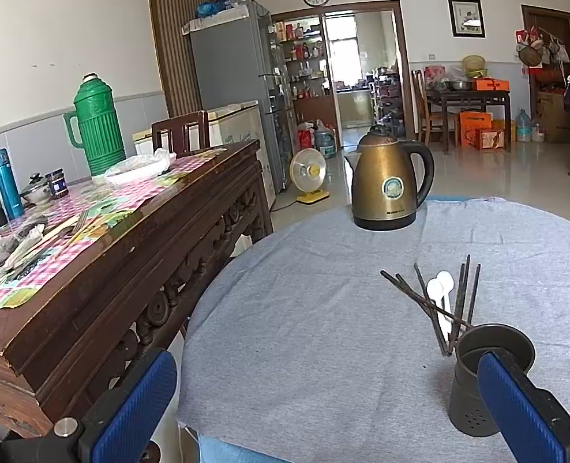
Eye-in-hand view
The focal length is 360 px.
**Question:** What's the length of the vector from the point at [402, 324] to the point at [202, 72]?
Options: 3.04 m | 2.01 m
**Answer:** 3.04 m

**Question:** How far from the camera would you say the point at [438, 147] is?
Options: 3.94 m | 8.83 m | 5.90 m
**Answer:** 3.94 m

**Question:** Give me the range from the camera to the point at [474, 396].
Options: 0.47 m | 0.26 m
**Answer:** 0.26 m

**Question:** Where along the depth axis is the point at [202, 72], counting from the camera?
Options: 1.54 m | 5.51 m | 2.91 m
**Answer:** 2.91 m

